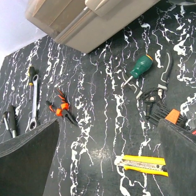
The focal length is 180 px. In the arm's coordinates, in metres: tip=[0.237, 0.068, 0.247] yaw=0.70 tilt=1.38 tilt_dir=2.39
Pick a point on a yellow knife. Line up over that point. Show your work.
Yellow knife: at (143, 164)
Where the gripper would land: (172, 157)
Error right in the image: about -0.055 m
Error up in the image: about -0.009 m
Image right, in the arm's axes = (cos(yaw), sin(yaw)) = (cos(0.70), sin(0.70)) = (0.765, 0.644)
Image up, in the arm's axes = (-sin(yaw), cos(yaw)) = (-0.644, 0.765)
Move = error right * image right + error up * image up = -0.055 * (0.765, 0.644) + (-0.009) * (-0.644, 0.765) = (-0.036, -0.042) m
Goal = tip + move = (0.237, 0.068) + (-0.036, -0.042) = (0.201, 0.026) m
Length of the move = sqrt((-0.036)^2 + (-0.042)^2) = 0.055 m
Lined up before the move (within 0.02 m)? 0.055 >= 0.02, so no
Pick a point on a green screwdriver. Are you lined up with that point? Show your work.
Green screwdriver: at (138, 67)
Where the gripper would land: (172, 157)
Error right in the image: about -0.037 m
Error up in the image: about 0.204 m
Image right, in the arm's axes = (cos(yaw), sin(yaw)) = (cos(0.70), sin(0.70)) = (0.765, 0.644)
Image up, in the arm's axes = (-sin(yaw), cos(yaw)) = (-0.644, 0.765)
Move = error right * image right + error up * image up = -0.037 * (0.765, 0.644) + 0.204 * (-0.644, 0.765) = (-0.160, 0.132) m
Goal = tip + move = (0.237, 0.068) + (-0.160, 0.132) = (0.077, 0.200) m
Length of the move = sqrt((-0.160)^2 + 0.132^2) = 0.207 m
Lined up (within 0.02 m)? 0.207 >= 0.02, so no
